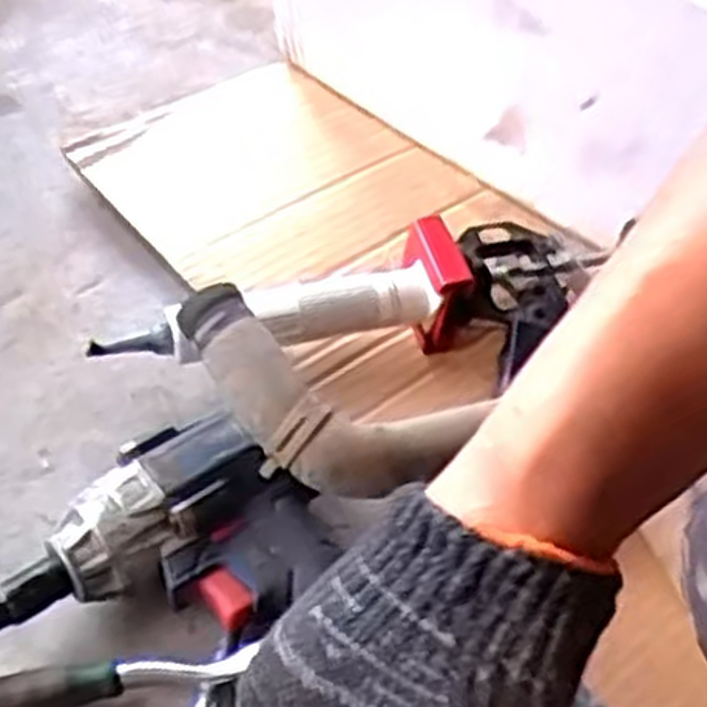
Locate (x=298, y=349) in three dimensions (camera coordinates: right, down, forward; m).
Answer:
(-0.030, -0.002, 0.608)

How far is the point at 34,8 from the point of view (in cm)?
79.5

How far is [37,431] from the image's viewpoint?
57.6 cm

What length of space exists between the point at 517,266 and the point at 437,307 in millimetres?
64

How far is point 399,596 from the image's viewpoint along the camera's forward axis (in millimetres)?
266

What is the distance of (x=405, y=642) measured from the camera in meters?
0.260

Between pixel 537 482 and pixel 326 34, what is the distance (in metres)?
0.535

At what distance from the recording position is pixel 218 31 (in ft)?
2.613

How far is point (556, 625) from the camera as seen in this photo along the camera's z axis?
260 millimetres

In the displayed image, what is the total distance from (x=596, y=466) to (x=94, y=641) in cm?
31.6

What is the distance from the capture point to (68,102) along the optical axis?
2.421 ft

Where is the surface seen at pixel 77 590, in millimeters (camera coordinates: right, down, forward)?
(-122, 105, 486)

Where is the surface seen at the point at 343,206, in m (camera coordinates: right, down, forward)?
(-0.007, -0.092, 0.692)

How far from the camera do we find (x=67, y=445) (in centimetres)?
57.4

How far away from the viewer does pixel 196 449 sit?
502 mm

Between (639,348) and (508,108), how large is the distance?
42.9 centimetres
